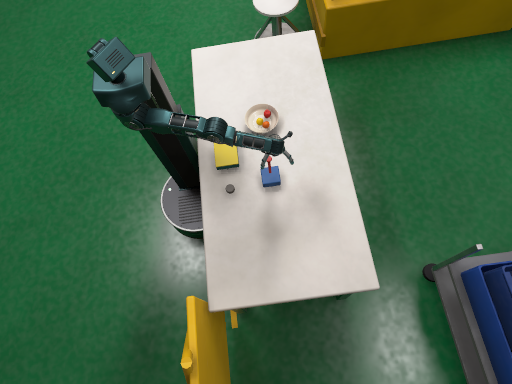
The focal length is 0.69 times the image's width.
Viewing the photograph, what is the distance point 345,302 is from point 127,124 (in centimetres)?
179.8

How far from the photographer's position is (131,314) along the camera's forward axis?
2.499 m

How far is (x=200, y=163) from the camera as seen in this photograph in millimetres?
2048

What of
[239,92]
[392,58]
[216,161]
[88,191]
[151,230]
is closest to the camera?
[216,161]

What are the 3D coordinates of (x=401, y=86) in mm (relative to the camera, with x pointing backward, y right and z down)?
(-3039, 1243, -901)

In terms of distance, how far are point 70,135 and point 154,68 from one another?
6.628ft

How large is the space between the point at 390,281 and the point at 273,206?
1117 mm

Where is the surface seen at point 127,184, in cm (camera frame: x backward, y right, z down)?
(-289.9, -104.7, -6.1)

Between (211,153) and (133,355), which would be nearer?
(211,153)

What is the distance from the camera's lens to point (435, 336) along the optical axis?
2284 millimetres

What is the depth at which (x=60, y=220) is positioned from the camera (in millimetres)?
2826

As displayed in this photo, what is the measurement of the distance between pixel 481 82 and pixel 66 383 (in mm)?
3888

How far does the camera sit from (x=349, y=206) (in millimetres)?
1873

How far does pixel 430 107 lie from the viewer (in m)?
2.935

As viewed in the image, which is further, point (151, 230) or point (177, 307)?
point (151, 230)

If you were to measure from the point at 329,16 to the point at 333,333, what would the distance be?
234.6 cm

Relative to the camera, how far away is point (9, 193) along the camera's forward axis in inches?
116.58

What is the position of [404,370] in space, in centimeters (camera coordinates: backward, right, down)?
(-222.5, 92.9, 111.7)

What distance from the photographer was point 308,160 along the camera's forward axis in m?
1.997

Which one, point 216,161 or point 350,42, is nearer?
point 216,161

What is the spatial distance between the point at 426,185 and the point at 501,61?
4.588 feet

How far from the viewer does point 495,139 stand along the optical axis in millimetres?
2776

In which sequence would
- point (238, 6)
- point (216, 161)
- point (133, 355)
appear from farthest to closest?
point (238, 6) > point (133, 355) > point (216, 161)
